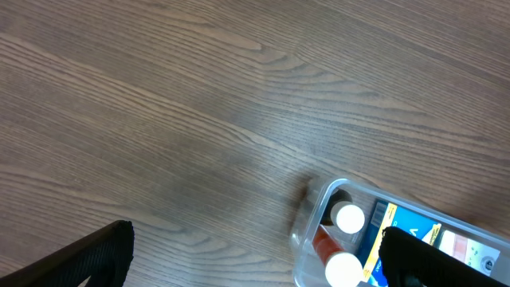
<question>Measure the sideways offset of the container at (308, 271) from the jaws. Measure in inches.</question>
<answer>right 3.0 inches</answer>
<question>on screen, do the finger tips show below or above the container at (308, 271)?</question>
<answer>above</answer>
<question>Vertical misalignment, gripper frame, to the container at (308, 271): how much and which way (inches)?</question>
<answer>down 10.3 inches</answer>
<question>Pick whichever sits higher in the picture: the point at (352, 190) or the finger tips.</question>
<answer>the point at (352, 190)</answer>
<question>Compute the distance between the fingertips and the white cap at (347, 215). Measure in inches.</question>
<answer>7.6 inches</answer>
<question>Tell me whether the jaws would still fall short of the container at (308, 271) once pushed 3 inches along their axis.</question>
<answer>yes</answer>
